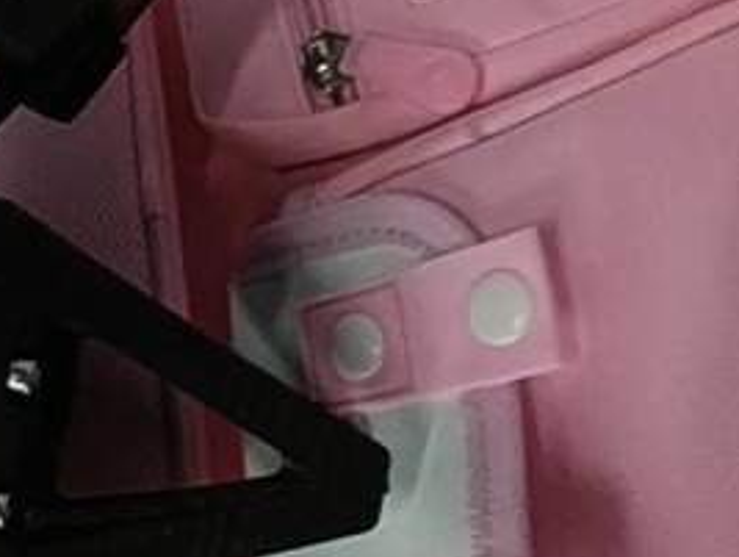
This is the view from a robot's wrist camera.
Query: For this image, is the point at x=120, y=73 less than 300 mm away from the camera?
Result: Yes.
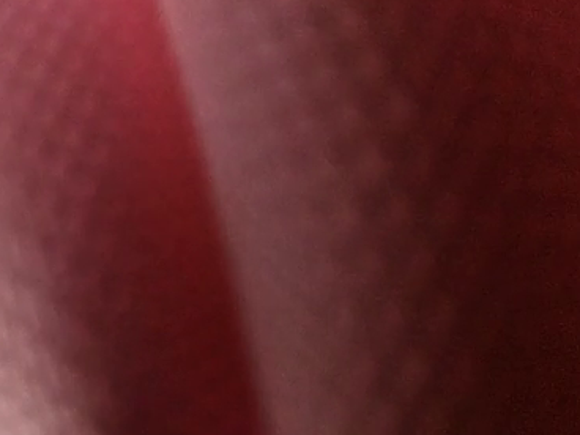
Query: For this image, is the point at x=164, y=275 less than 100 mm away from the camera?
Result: Yes.
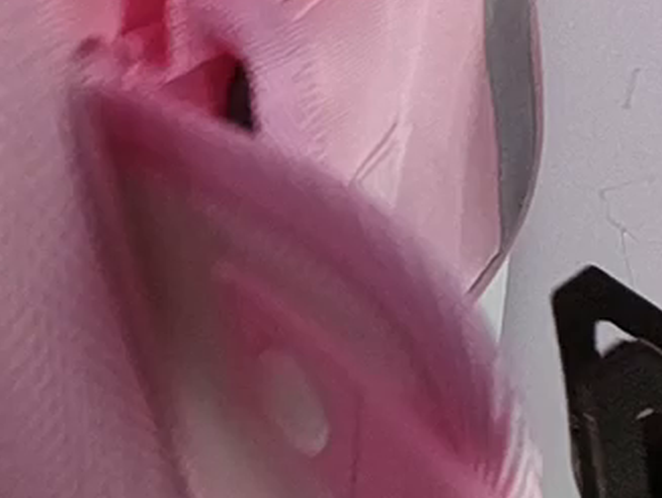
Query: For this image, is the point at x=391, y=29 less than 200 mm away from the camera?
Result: Yes.
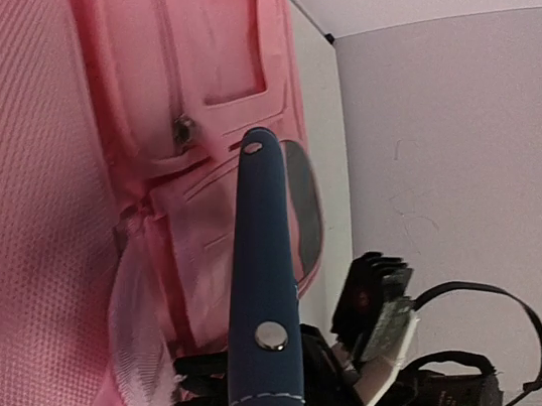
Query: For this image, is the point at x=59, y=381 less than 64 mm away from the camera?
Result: No.
